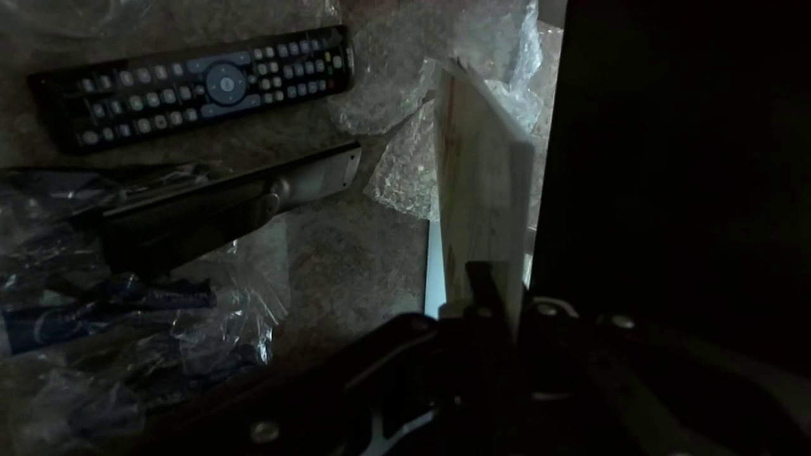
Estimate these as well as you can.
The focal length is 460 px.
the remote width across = 4.7 centimeters.
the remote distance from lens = 27.2 centimeters.
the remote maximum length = 20.0 centimeters.
